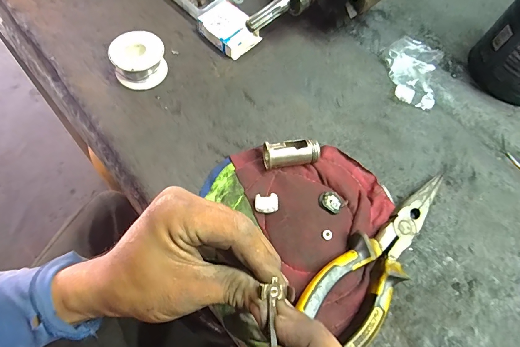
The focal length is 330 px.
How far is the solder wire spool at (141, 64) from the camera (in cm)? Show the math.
Endpoints: (109, 60), (165, 60)
Physical size ≈ 5.8 cm
Apparent size = 165 - 109 = 56 px
Distance from the camera = focal length × physical size / apparent size = 330 × 5.8 / 56 = 34.2 cm
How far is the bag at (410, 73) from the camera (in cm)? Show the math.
Endpoints: (414, 39), (414, 107)
Physical size ≈ 6.8 cm
Apparent size = 107 - 39 = 68 px
Distance from the camera = focal length × physical size / apparent size = 330 × 6.8 / 68 = 33.0 cm
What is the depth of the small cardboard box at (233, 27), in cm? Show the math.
Endpoints: (212, 8), (245, 53)
Physical size ≈ 6.2 cm
Apparent size = √((245 - 212)² + (53 - 8)²) = 56 px
Distance from the camera = focal length × physical size / apparent size = 330 × 6.2 / 56 = 36.5 cm
